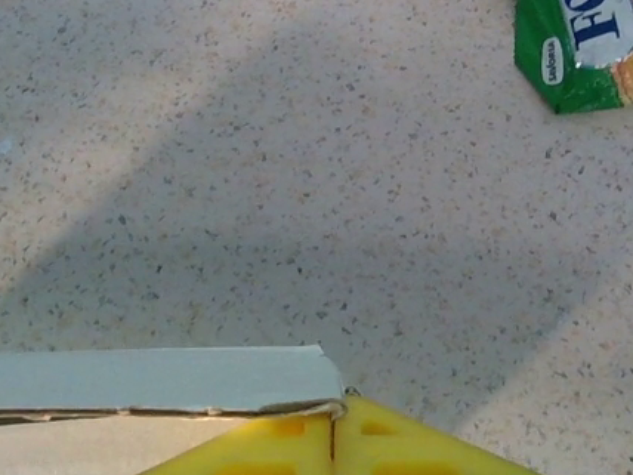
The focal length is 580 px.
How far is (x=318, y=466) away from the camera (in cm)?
7.0

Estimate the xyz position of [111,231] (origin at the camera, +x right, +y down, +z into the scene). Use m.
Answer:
(-0.090, -0.003, 0.254)

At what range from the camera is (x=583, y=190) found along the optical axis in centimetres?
25.7

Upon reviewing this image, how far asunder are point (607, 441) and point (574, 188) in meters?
0.107

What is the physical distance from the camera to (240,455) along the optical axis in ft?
0.241

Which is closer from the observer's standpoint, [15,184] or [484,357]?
[484,357]

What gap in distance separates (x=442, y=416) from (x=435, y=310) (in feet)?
0.137

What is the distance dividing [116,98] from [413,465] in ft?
0.835

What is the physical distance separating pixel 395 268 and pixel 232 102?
11.2cm

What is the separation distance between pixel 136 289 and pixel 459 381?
0.448ft

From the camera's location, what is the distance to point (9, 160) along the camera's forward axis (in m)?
0.269

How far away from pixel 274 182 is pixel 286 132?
2.7cm

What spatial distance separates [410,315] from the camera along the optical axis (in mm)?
238

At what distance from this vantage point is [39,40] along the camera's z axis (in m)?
0.295

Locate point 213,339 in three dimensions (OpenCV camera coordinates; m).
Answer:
(-0.041, 0.041, 0.236)

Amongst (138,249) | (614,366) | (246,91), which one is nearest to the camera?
(614,366)

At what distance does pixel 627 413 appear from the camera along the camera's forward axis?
0.727 ft

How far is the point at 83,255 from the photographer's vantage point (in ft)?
0.823

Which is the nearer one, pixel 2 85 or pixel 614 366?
pixel 614 366

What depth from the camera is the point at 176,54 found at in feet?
0.951

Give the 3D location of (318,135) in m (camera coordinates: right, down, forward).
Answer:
(0.001, -0.048, 0.270)

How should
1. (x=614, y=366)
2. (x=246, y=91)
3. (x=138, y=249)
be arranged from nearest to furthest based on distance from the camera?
(x=614, y=366), (x=138, y=249), (x=246, y=91)

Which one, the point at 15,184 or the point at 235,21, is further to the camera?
the point at 235,21
